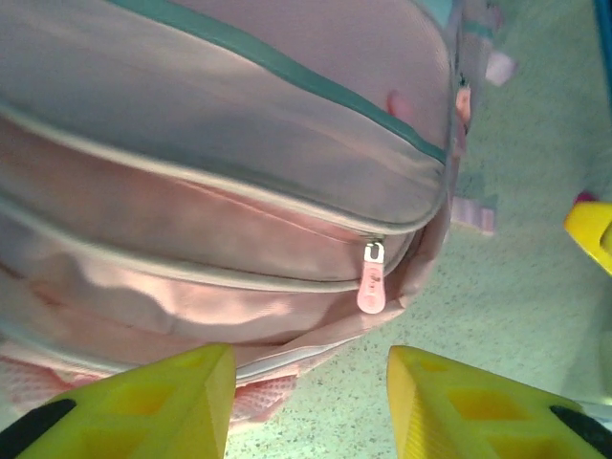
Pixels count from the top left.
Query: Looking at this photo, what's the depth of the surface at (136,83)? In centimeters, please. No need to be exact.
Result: 12cm
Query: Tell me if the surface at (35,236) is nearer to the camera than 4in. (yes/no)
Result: no
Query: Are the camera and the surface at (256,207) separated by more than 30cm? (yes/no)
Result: no
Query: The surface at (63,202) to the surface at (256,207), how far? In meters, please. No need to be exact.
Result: 0.07m
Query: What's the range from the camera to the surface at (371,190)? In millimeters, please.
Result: 160mm
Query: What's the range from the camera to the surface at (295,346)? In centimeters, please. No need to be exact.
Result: 18cm
